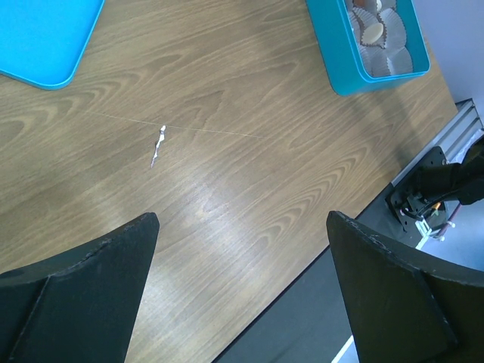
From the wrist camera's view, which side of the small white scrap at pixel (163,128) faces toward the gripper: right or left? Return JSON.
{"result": "right"}

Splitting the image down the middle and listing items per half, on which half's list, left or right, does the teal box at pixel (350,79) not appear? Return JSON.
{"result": "left"}

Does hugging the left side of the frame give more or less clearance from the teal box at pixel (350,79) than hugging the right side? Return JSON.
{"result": "more"}

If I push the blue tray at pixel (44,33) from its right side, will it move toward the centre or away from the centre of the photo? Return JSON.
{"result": "away from the centre"}

